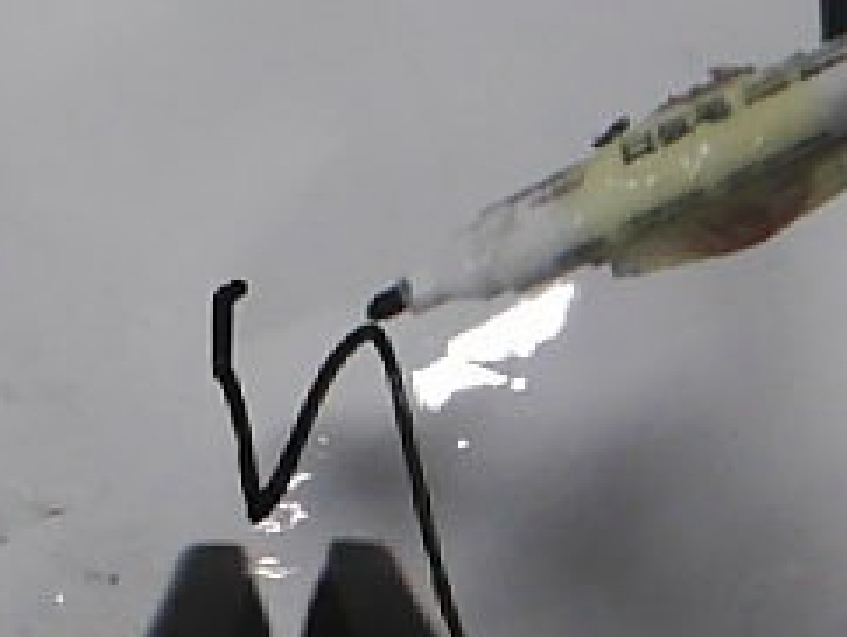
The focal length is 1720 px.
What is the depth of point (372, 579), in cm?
10.5
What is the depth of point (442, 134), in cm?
36.0
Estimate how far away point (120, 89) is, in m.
0.316
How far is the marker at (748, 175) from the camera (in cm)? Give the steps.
Real size ~ 2.7 cm
Opposite edges: (700, 85), (777, 230)
Size in pixels = sqrt((777 - 700)**2 + (230 - 85)**2) = 164 px
Distance from the camera = focal length * real size / size in pixels = 1720 * 2.7 / 164 = 28.3 cm
